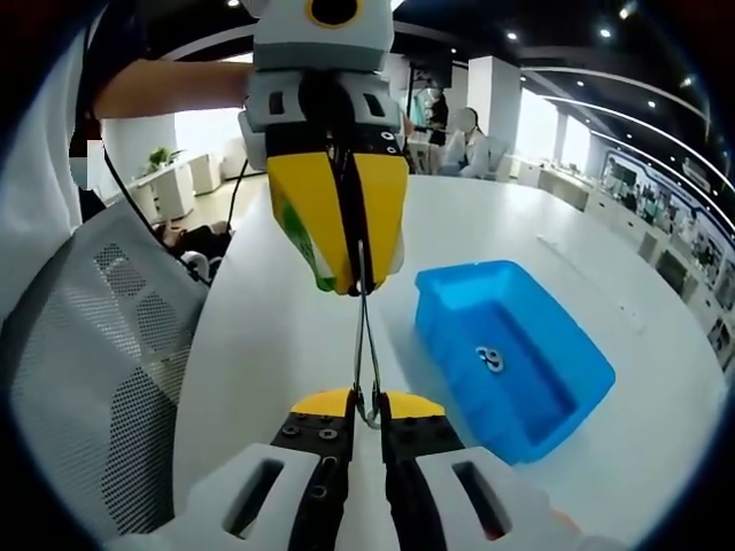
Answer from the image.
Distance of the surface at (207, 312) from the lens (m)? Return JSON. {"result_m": 0.220}
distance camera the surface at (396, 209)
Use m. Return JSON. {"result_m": 0.082}
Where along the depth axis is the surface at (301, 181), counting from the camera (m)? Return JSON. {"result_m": 0.077}
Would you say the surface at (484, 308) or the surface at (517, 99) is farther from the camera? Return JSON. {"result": "surface at (517, 99)"}
